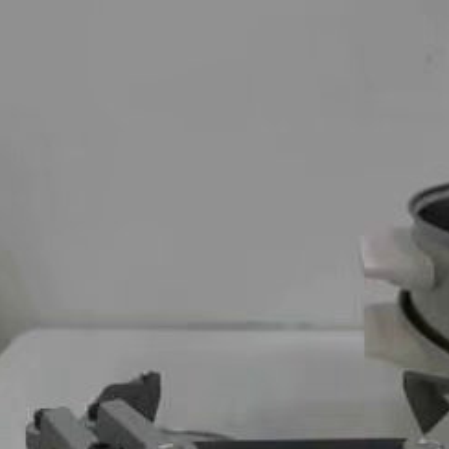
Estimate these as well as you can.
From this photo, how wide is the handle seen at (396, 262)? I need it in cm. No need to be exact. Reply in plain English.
From the image, the width of the handle seen at (396, 262) is estimated at 4 centimeters.
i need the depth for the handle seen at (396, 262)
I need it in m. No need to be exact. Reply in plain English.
Looking through the camera, the handle seen at (396, 262) is about 0.39 meters away.
